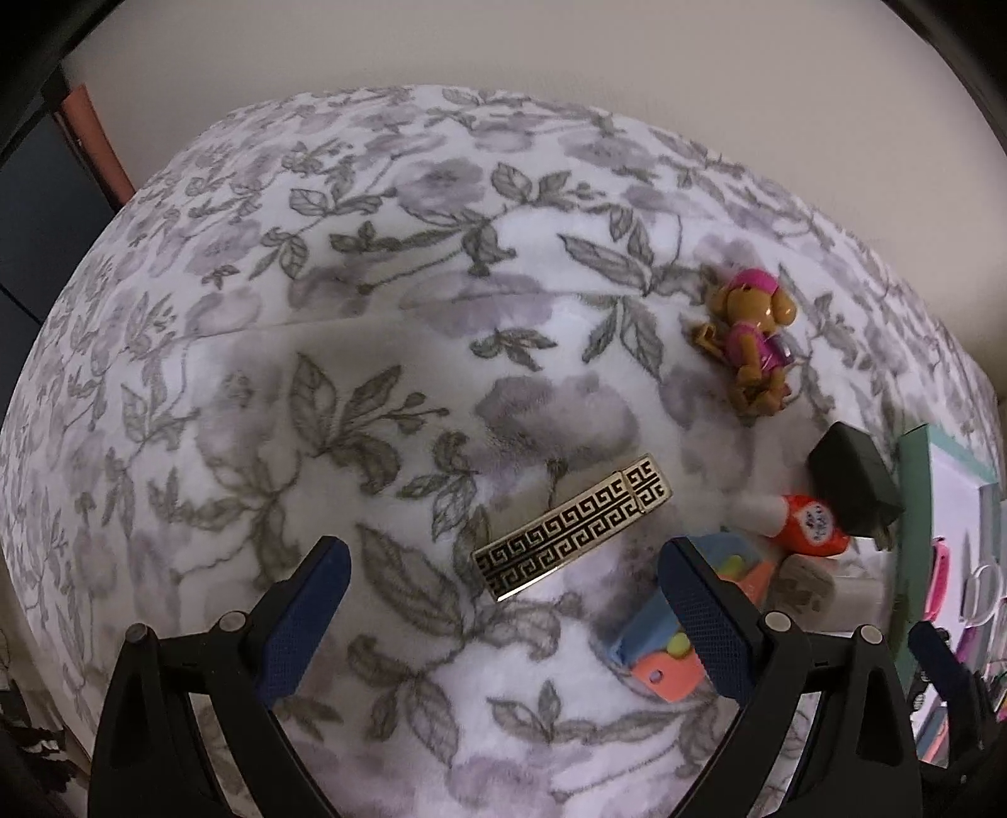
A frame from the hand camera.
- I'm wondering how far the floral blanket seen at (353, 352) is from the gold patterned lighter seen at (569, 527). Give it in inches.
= 5
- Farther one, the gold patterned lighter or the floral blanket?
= floral blanket
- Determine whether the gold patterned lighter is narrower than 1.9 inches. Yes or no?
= Yes.
